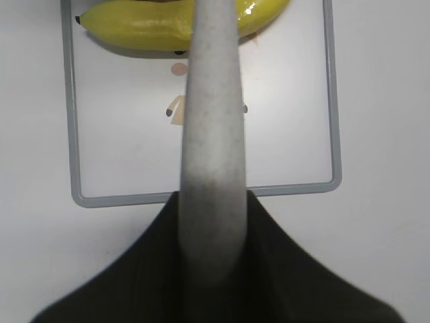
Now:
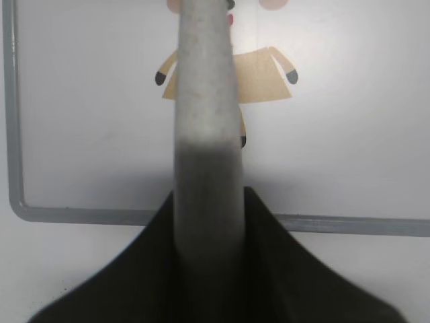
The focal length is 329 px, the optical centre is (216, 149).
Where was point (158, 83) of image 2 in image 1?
[168, 115]
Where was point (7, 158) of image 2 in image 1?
[66, 168]
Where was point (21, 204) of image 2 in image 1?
[79, 196]
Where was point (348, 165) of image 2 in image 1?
[278, 156]
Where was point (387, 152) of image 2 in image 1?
[297, 147]
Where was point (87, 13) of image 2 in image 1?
[122, 76]
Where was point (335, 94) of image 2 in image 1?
[268, 118]
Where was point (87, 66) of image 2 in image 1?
[123, 107]
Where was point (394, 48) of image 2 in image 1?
[295, 93]
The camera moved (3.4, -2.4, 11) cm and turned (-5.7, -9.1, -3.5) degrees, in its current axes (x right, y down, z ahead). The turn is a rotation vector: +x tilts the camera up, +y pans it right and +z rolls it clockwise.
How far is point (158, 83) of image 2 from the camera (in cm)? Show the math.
Match in image 1: (168, 115)
Lens distortion: small
Without the rotation = (168, 115) rotated by (5.7, 9.1, 3.5) degrees = (223, 81)
Shift in x = 223 - 158 = 65 px
Pixels from centre = 223 - 216 = 7 px
Depth = (focal length × move right - pixels from centre × move ahead) / shift = (329 × 3.4 - 7 × 11) / 65 = (1118.6 - 77) / 65 = 1041.6 / 65 = 16.0 cm
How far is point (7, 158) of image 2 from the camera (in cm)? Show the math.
Match in image 1: (66, 168)
Lens distortion: small
Without the rotation = (66, 168) rotated by (5.7, 9.1, 3.5) degrees = (125, 128)
Shift in x = 125 - 7 = 118 px
Pixels from centre = 125 - 216 = -91 px
Depth = (focal length × move right - pixels from centre × move ahead) / shift = (329 × 3.4 - (-91) × 11) / 118 = (1118.6 - (-1001)) / 118 = 2119.6 / 118 = 18.0 cm
